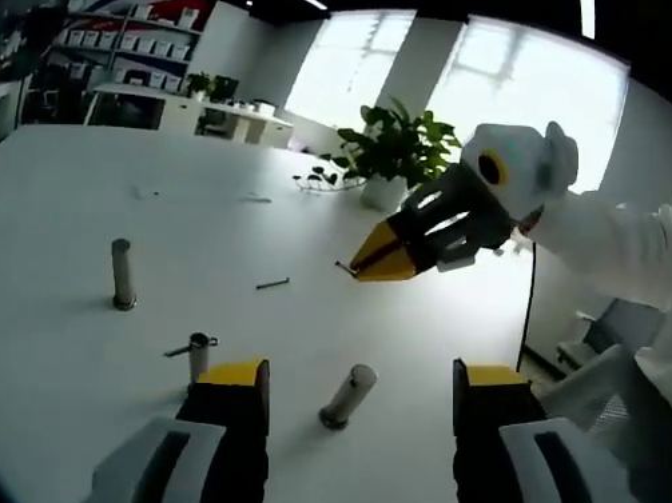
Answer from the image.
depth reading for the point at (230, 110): 2.9 m
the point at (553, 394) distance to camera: 0.2 m
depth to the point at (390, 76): 2.6 m
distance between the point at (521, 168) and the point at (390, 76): 3.1 m
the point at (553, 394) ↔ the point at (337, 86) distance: 3.9 m
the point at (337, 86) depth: 3.3 m
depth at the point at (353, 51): 3.1 m
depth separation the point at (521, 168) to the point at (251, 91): 4.5 m
